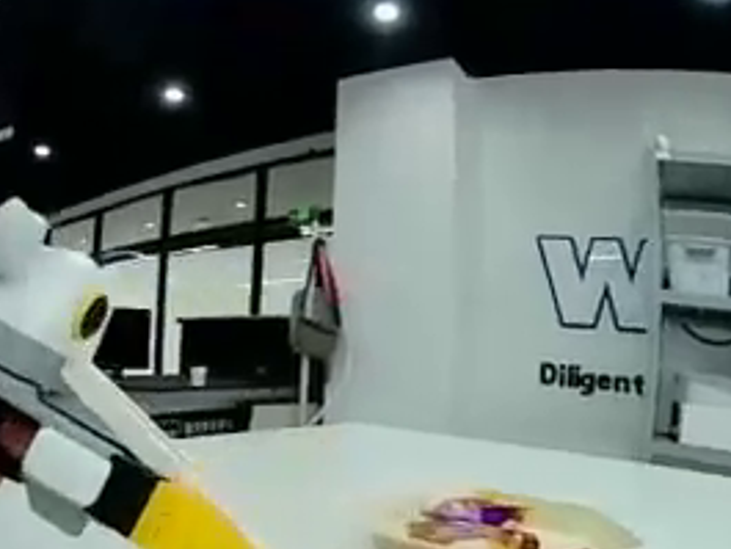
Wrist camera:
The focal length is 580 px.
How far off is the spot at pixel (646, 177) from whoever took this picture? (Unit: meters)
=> 2.584
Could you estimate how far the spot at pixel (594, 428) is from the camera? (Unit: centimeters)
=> 252.8
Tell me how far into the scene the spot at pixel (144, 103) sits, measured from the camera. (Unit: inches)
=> 151.4
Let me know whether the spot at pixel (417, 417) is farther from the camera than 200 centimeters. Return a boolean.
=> True
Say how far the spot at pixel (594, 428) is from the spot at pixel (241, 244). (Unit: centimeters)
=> 271.0
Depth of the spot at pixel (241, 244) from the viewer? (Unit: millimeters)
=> 4161
